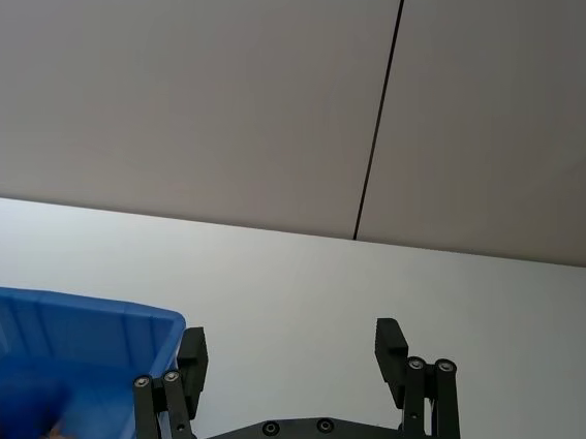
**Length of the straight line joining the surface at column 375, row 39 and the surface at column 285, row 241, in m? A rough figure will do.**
Estimated: 0.28 metres.

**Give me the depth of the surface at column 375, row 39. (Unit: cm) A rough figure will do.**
Looks like 47 centimetres.

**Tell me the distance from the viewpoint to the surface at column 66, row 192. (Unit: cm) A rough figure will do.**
The depth is 59 centimetres.

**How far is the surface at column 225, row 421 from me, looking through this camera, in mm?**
Depth: 331 millimetres.

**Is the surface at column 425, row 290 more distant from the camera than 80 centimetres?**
no

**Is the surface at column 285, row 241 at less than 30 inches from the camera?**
yes

